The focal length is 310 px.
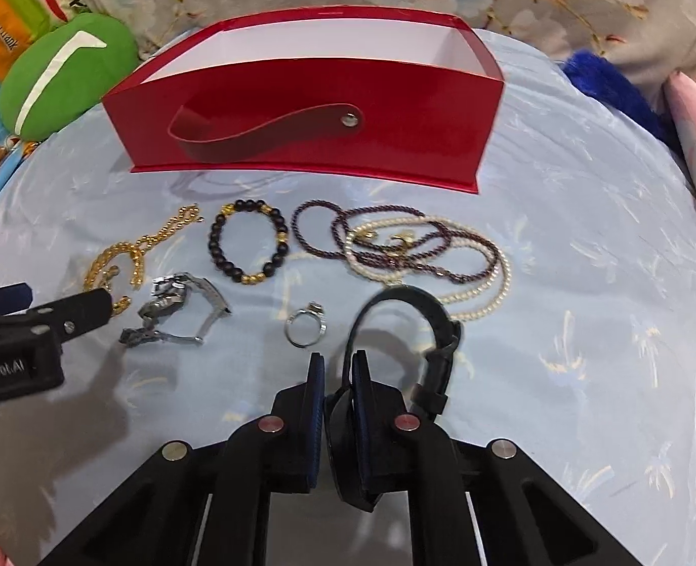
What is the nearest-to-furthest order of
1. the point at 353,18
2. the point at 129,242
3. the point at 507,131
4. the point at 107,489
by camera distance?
1. the point at 107,489
2. the point at 129,242
3. the point at 507,131
4. the point at 353,18

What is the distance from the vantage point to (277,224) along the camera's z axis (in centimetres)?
19.6

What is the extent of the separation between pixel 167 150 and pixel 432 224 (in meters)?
0.23

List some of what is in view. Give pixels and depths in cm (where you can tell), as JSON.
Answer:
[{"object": "silver watch", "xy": [175, 300], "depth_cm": 16.4}, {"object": "gold chain", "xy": [135, 255]}, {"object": "silver ring", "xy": [307, 328]}, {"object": "black watch", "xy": [417, 316]}, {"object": "black bead bracelet", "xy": [221, 255]}, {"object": "red box", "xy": [312, 113], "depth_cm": 18.0}]

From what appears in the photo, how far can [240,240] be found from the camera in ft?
0.64

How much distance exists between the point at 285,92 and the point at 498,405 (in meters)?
0.22

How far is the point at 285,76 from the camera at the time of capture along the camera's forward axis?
0.539ft

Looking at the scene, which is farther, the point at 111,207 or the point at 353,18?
the point at 353,18

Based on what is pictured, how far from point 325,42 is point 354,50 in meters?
0.04

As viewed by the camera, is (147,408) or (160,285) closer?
(147,408)

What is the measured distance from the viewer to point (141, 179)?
0.24m

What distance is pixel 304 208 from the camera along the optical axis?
20.8 centimetres

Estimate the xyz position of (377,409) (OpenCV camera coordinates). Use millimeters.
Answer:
(8, 35, 81)

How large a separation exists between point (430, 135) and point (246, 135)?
119 mm

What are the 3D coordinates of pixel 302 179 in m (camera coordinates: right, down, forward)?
(-0.034, -0.078, 0.226)

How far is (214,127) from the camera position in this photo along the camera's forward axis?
0.20 m

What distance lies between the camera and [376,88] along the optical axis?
0.16 metres

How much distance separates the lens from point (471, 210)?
0.21m
